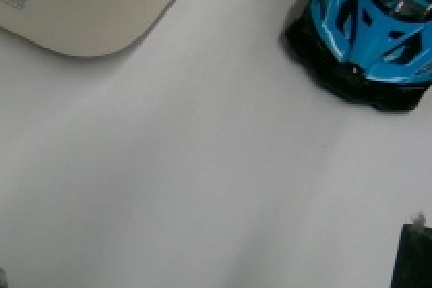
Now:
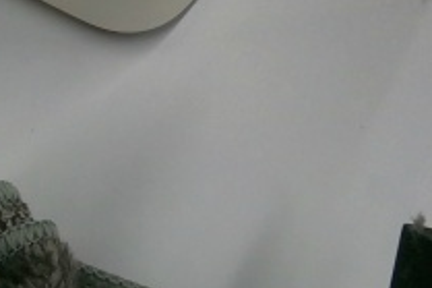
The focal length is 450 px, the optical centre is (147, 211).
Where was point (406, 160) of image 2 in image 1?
[367, 178]
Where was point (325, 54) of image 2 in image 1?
[287, 73]
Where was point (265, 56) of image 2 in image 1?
[227, 77]
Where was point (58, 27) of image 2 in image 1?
[19, 53]
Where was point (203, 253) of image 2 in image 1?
[164, 280]
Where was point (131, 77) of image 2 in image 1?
[92, 102]
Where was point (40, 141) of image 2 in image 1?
[0, 171]
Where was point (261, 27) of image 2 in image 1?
[223, 47]
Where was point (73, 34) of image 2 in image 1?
[34, 59]
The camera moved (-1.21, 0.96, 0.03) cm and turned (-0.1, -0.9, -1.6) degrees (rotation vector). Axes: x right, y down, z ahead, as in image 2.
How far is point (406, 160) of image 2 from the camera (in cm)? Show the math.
Match in image 1: (367, 178)
Lens distortion: small
With the camera's turn undone = (367, 178) rotated by (0.1, 0.9, 1.6) degrees = (377, 183)
Disparity in x = 377 − 406 = -29 px
Pixels from centre = 377 − 147 = 230 px
Depth = (focal length × move right − pixels from centre × move ahead) ÷ disparity = (450 × (-1.21) − 230 × 0.03) ÷ (-29) = (-544.5 − 6.9) ÷ (-29) = -551.4 ÷ (-29) = 19.0 cm
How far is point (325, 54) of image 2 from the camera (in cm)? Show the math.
Match in image 1: (287, 73)
Lens distortion: small
With the camera's turn undone = (287, 73) rotated by (0.1, 0.9, 1.6) degrees = (299, 76)
Disparity in x = 299 − 325 = -26 px
Pixels from centre = 299 − 147 = 152 px
Depth = (focal length × move right − pixels from centre × move ahead) ÷ disparity = (450 × (-1.21) − 152 × 0.03) ÷ (-26) = (-544.5 − 4.56) ÷ (-26) = -549.06 ÷ (-26) = 21.1 cm
